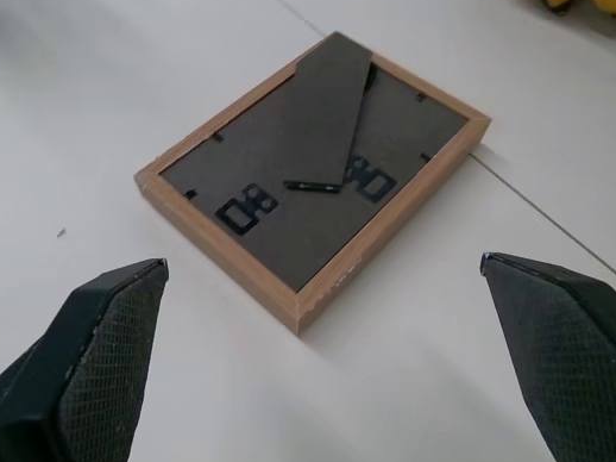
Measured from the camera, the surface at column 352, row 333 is 230mm away.
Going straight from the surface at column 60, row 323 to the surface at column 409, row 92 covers 254mm.
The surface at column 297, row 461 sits 195mm from the camera.
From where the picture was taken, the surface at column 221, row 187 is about 245mm away.
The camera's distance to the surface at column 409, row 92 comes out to 281mm.
